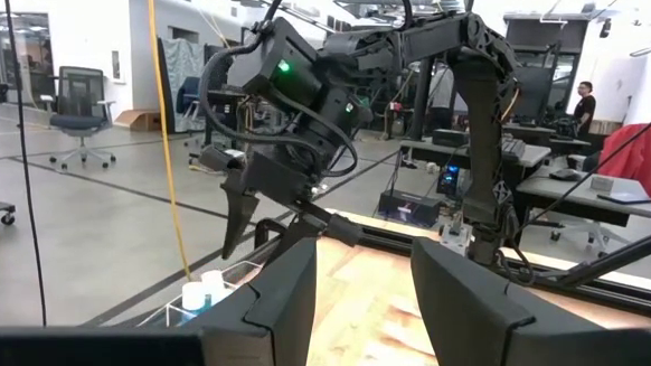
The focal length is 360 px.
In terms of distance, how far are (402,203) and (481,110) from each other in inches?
113.25

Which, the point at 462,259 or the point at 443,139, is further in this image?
the point at 443,139

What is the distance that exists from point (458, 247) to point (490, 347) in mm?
716

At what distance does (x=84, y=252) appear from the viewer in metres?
2.290

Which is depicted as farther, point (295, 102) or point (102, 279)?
point (102, 279)

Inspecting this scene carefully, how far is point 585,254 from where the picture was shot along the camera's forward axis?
112.40 inches

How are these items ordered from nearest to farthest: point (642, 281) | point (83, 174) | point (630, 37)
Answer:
point (642, 281) < point (83, 174) < point (630, 37)

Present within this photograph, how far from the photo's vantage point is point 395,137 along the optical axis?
706.2 centimetres

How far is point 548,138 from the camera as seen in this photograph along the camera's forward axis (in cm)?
290.2

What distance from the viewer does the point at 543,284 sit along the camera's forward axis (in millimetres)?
634

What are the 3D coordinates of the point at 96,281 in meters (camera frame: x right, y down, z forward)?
(-1.268, 0.546, 1.997)

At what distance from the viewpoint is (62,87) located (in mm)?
4032

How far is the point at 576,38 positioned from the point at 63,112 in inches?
243.34

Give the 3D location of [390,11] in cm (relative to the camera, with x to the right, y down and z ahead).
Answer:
(101.1, -264.1, 557.8)

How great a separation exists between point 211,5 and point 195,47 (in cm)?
71.7

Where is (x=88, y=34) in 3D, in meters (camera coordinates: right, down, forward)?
(-3.571, -2.246, 5.460)

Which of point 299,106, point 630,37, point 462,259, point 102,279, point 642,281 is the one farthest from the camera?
point 630,37

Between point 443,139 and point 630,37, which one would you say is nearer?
point 443,139

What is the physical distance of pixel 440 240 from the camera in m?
0.785

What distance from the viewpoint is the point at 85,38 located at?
17.914 ft

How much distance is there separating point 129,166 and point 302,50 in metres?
4.533

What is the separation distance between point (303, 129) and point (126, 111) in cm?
650.9

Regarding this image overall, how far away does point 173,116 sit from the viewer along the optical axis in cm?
580.0
